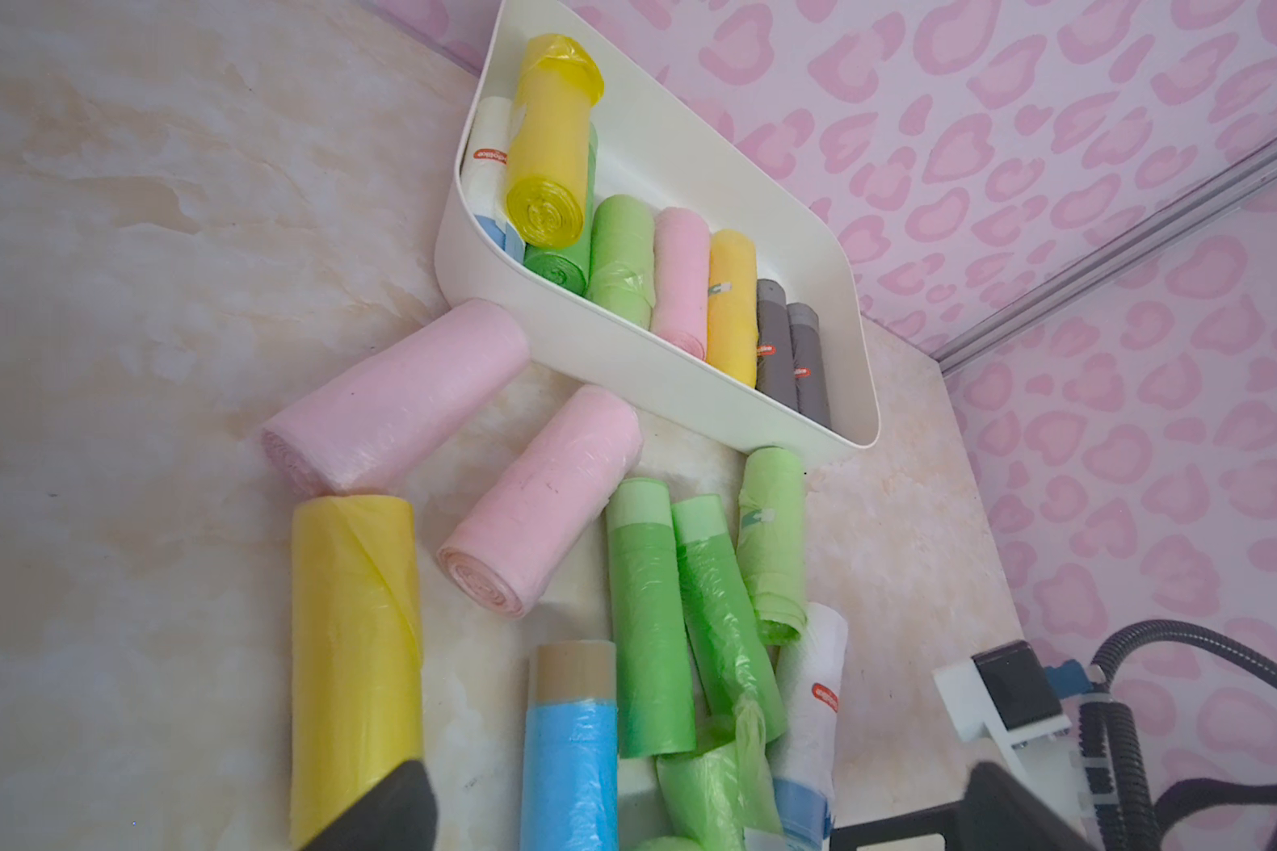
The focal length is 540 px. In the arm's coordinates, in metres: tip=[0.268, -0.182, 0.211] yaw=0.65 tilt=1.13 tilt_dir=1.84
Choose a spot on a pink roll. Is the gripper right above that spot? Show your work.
Pink roll: at (355, 432)
Spot straight below the gripper: (403, 810)
Offset right in the image ≈ -0.063 m
Offset up in the image ≈ 0.131 m
Image right, in the arm's axes = (cos(yaw), sin(yaw)) = (cos(0.65), sin(0.65)) = (0.796, 0.605)
Image up, in the arm's axes = (-sin(yaw), cos(yaw)) = (-0.605, 0.796)
Move = offset right × image right + offset up × image up = -0.063 × (0.796, 0.605) + 0.131 × (-0.605, 0.796) = (-0.129, 0.066) m
New position = tip + move = (0.268, -0.182) + (-0.129, 0.066) = (0.139, -0.116) m
Length of the move = √((-0.129)² + 0.066²) = 0.145 m
Lined up (within 0.02 m)? 0.145 ≥ 0.02, so no
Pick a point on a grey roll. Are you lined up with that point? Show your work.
Grey roll: at (775, 354)
Spot straight below the gripper: (403, 810)
Offset right in the image ≈ 0.207 m
Offset up in the image ≈ 0.323 m
Image right, in the arm's axes = (cos(yaw), sin(yaw)) = (cos(0.65), sin(0.65)) = (0.796, 0.605)
Image up, in the arm's axes = (-sin(yaw), cos(yaw)) = (-0.605, 0.796)
Move = offset right × image right + offset up × image up = 0.207 × (0.796, 0.605) + 0.323 × (-0.605, 0.796) = (-0.031, 0.382) m
New position = tip + move = (0.268, -0.182) + (-0.031, 0.382) = (0.237, 0.200) m
Length of the move = √((-0.031)² + 0.382²) = 0.383 m
Lined up (within 0.02 m)? 0.383 ≥ 0.02, so no
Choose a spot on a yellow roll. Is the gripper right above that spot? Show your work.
Yellow roll: at (355, 563)
Spot straight below the gripper: (403, 810)
Offset right in the image ≈ -0.048 m
Offset up in the image ≈ 0.078 m
Image right, in the arm's axes = (cos(yaw), sin(yaw)) = (cos(0.65), sin(0.65)) = (0.796, 0.605)
Image up, in the arm's axes = (-sin(yaw), cos(yaw)) = (-0.605, 0.796)
Move = offset right × image right + offset up × image up = -0.048 × (0.796, 0.605) + 0.078 × (-0.605, 0.796) = (-0.085, 0.033) m
New position = tip + move = (0.268, -0.182) + (-0.085, 0.033) = (0.183, -0.149) m
Length of the move = √((-0.085)² + 0.033²) = 0.091 m
Lined up (within 0.02 m)? 0.091 ≥ 0.02, so no
